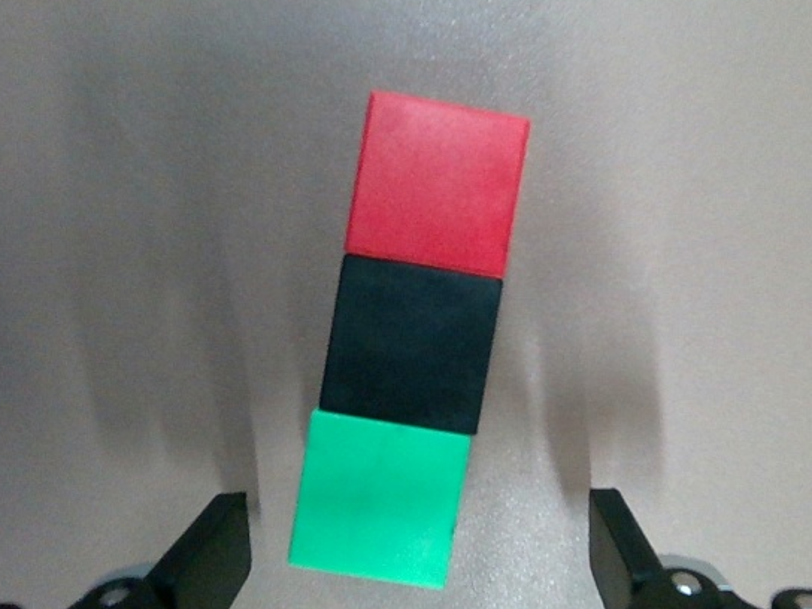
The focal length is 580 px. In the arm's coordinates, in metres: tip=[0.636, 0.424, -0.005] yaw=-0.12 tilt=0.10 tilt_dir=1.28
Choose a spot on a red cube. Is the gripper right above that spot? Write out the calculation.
Red cube: pixel (441, 184)
Spot straight below the gripper: (419, 500)
Gap right in the image ≈ 0.007 m
Gap up in the image ≈ 0.081 m
Image right, in the arm's axes = (cos(yaw), sin(yaw)) = (cos(-0.12), sin(-0.12)) = (0.993, -0.120)
Image up, in the arm's axes = (-sin(yaw), cos(yaw)) = (0.120, 0.993)
Move = gap right * image right + gap up * image up = 0.007 * (0.993, -0.120) + 0.081 * (0.120, 0.993) = (0.017, 0.080) m
New position = tip + move = (0.636, 0.424) + (0.017, 0.080) = (0.653, 0.504) m
Length of the move = sqrt(0.017^2 + 0.080^2) = 0.082 m
Lined up (within 0.02 m)? 0.082 >= 0.02, so no
